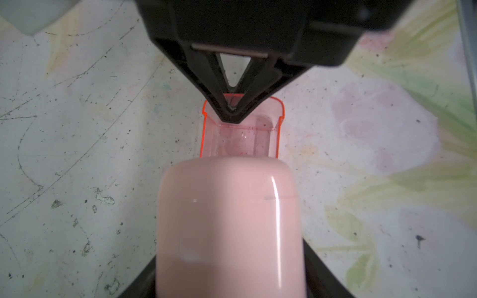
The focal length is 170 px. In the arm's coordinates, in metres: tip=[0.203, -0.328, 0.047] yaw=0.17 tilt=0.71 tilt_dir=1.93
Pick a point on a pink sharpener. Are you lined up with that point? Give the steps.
Pink sharpener: pixel (229, 227)
Spot straight below the gripper: (235, 239)
Offset right in the image: about 0.006 m, ignoring height (the point only appears left of the landing spot because of the viewpoint)
Offset up in the image: about 0.016 m
Image right, in the arm's axes = (cos(yaw), sin(yaw)) = (cos(0.17), sin(0.17)) = (0.986, 0.169)
Image up, in the arm's axes = (-sin(yaw), cos(yaw)) = (-0.169, 0.986)
Move = offset right * image right + offset up * image up = 0.006 * (0.986, 0.169) + 0.016 * (-0.169, 0.986) = (0.003, 0.017) m
Target = tip + move = (0.203, -0.328) + (0.003, 0.017) = (0.206, -0.311) m
Distance to move = sqrt(0.003^2 + 0.017^2) = 0.017 m
Lined up (within 0.02 m)? 0.017 < 0.02, so yes
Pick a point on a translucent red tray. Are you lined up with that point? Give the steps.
Translucent red tray: pixel (240, 139)
Spot straight below the gripper: (235, 239)
Offset right in the image: about 0.000 m
Offset up in the image: about 0.063 m
Image right, in the arm's axes = (cos(yaw), sin(yaw)) = (cos(0.17), sin(0.17)) = (0.986, 0.169)
Image up, in the arm's axes = (-sin(yaw), cos(yaw)) = (-0.169, 0.986)
Move = offset right * image right + offset up * image up = 0.000 * (0.986, 0.169) + 0.063 * (-0.169, 0.986) = (-0.011, 0.062) m
Target = tip + move = (0.203, -0.328) + (-0.011, 0.062) = (0.192, -0.266) m
Distance to move = sqrt((-0.011)^2 + 0.062^2) = 0.063 m
Lined up (within 0.02 m)? 0.063 >= 0.02, so no
